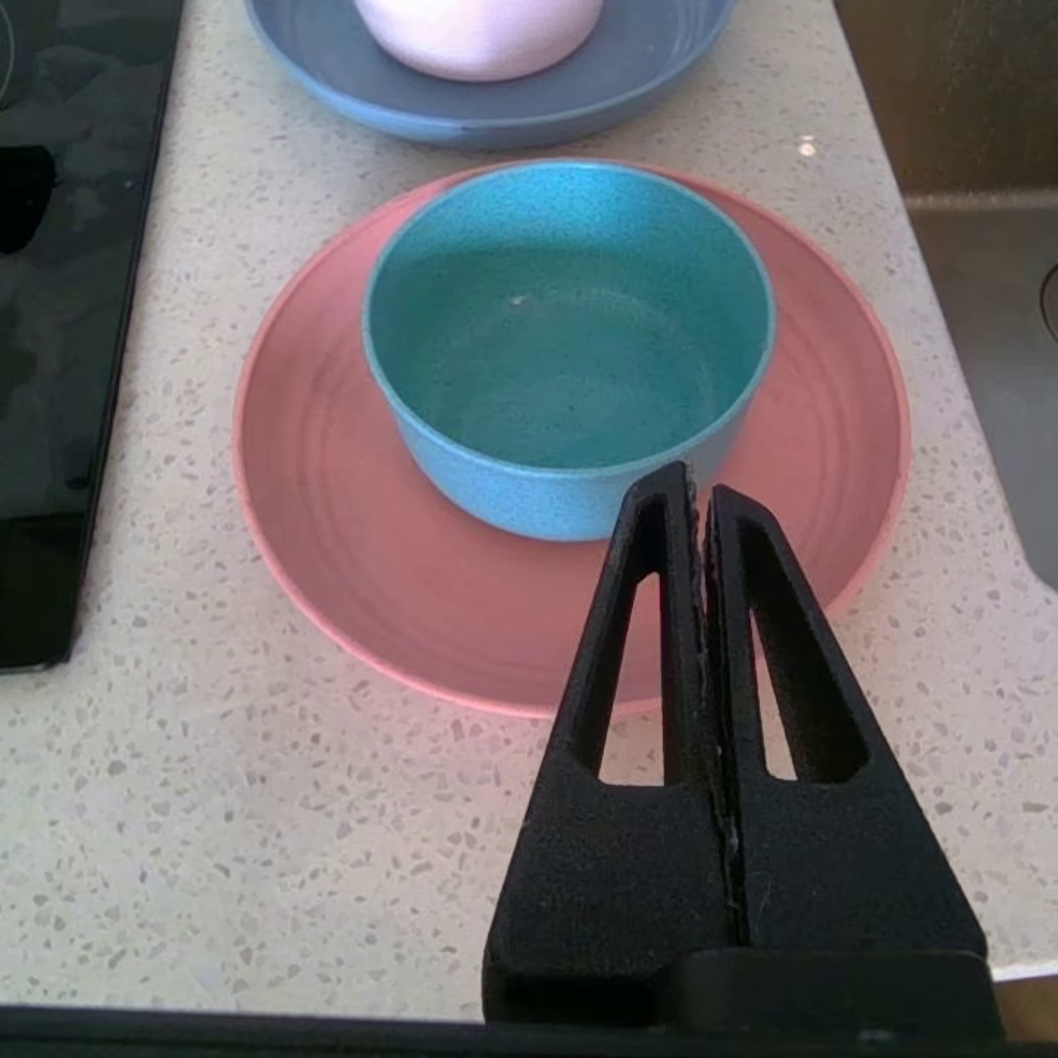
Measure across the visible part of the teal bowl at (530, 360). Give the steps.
Physical size: about 11.4 cm
Edge pixels: (400, 429), (751, 246)
Apparent size = sqrt((751 - 400)^2 + (429 - 246)^2) = 396 px
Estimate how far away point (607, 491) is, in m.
0.250
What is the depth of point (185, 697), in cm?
27.5
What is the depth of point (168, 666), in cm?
27.9
